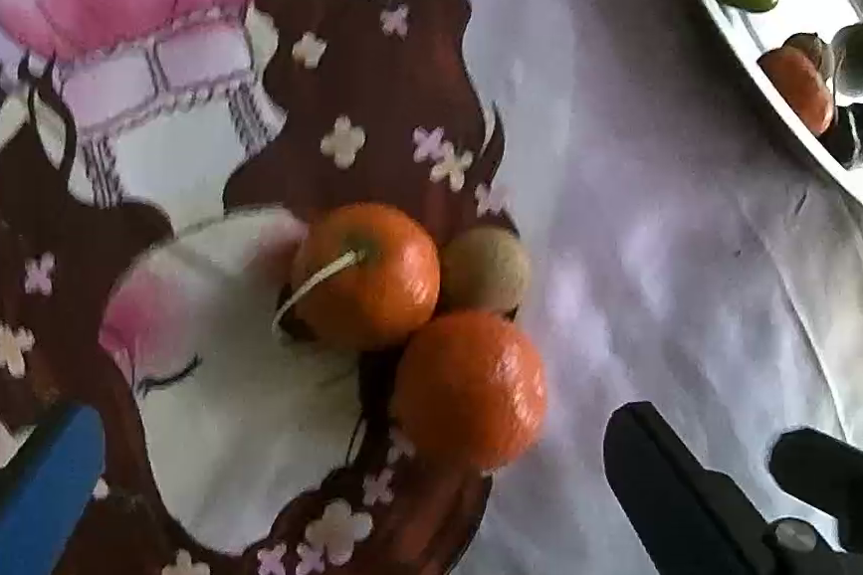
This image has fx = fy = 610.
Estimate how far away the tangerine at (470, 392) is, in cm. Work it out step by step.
Actual size ≈ 3.8 cm
Edge pixels: (454, 462), (489, 312)
Size in pixels = √((489 - 454)² + (462 - 312)²) = 154 px
Distance from the camera = focal length · actual size / size in pixels = 610 · 3.8 / 154 = 15.1 cm
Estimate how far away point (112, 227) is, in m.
0.163
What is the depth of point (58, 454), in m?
0.090
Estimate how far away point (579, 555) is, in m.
0.158
